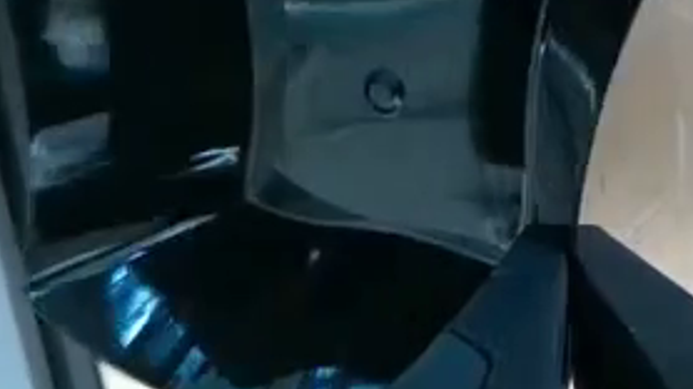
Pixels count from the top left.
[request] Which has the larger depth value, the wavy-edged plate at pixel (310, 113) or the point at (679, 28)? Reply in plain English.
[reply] Of the wavy-edged plate at pixel (310, 113) and the point at (679, 28), the camera is farther from the wavy-edged plate at pixel (310, 113).
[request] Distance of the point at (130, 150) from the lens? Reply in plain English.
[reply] In camera coordinates, the point at (130, 150) has a depth of 14.0 centimetres.
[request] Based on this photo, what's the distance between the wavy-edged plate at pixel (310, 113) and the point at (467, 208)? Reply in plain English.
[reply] The 3D distance between the wavy-edged plate at pixel (310, 113) and the point at (467, 208) comes to 3.0 centimetres.
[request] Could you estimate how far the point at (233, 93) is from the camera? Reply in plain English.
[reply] In this image, the depth of the point at (233, 93) is roughly 13.6 centimetres.
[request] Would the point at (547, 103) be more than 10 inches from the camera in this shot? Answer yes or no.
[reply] no
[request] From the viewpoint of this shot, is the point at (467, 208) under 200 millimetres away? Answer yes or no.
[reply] yes
